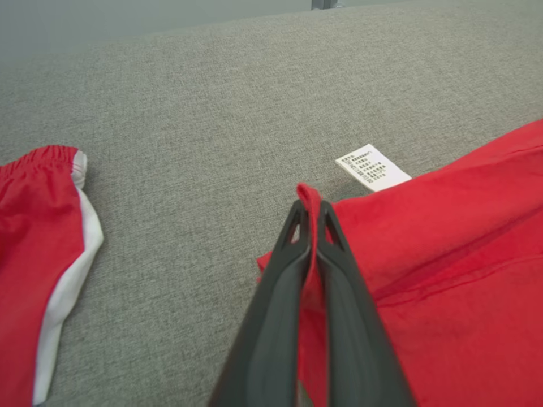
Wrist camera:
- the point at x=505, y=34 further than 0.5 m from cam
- No.
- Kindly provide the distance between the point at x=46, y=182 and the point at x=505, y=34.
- The real-world distance between the point at x=46, y=182 and the point at x=505, y=34 is approximately 0.390 m.
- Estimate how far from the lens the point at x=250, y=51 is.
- Measured from the camera, the point at x=250, y=51 is 0.229 m away.
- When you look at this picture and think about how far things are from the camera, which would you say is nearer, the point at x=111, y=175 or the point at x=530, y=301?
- From the camera's viewpoint, the closer of the point at x=111, y=175 and the point at x=530, y=301 is the point at x=530, y=301.
